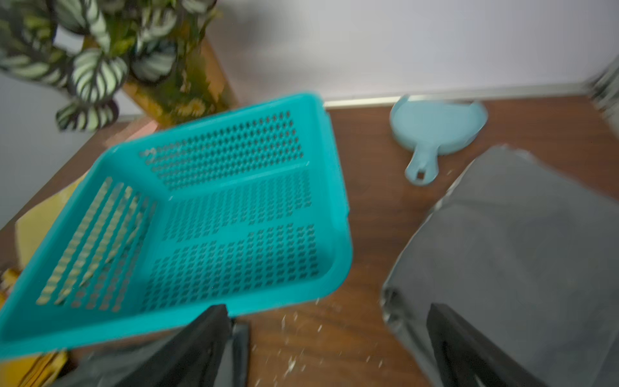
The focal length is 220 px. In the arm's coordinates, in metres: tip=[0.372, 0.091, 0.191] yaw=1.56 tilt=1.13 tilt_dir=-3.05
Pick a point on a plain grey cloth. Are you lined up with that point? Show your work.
Plain grey cloth: pixel (520, 252)
Where the gripper would land if lowered vertically: (349, 351)
Offset right in the image: about 0.191 m
Offset up in the image: about 0.080 m
Image right, in the arm's axes = (cos(yaw), sin(yaw)) = (cos(1.56), sin(1.56)) = (0.011, 1.000)
Image up, in the arm's axes = (-sin(yaw), cos(yaw)) = (-1.000, 0.011)
Move = offset right * image right + offset up * image up = 0.191 * (0.011, 1.000) + 0.080 * (-1.000, 0.011) = (-0.078, 0.192) m
Goal = tip + move = (0.372, 0.091) + (-0.078, 0.192) = (0.294, 0.283) m
Length of the move = sqrt((-0.078)^2 + 0.192^2) = 0.207 m
Lined up (within 0.02 m)? 0.207 >= 0.02, so no
